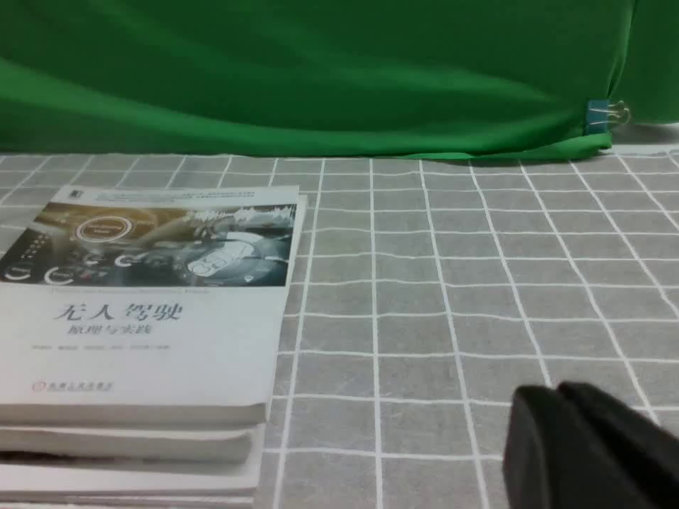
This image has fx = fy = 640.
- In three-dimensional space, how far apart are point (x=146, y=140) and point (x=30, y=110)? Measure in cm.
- About 12.0 centimetres
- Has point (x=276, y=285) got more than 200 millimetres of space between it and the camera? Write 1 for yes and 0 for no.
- 1
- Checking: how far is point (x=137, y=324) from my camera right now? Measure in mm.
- About 371 millimetres
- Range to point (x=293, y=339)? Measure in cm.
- About 39.3 centimetres
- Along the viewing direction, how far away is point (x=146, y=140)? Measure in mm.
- About 660 millimetres
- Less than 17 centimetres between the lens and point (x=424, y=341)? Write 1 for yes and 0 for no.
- 0
